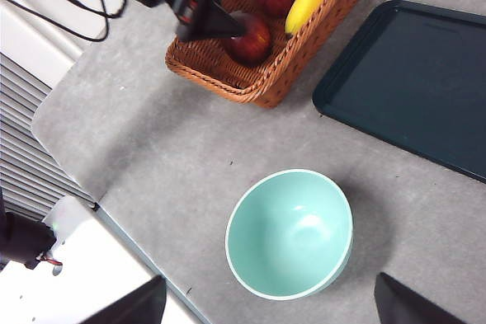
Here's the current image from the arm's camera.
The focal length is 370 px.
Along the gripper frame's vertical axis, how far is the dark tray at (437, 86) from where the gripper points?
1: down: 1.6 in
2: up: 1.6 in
2: up: 1.6 in
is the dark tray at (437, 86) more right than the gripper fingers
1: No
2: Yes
2: Yes
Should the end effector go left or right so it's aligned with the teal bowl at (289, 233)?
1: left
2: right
2: right
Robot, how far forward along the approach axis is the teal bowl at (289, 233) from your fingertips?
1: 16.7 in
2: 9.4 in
2: 9.4 in
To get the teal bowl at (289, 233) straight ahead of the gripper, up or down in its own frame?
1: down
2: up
1: down
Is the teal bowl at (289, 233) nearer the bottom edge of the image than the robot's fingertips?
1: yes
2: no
2: no
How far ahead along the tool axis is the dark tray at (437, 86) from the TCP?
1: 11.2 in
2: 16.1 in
1: 11.2 in
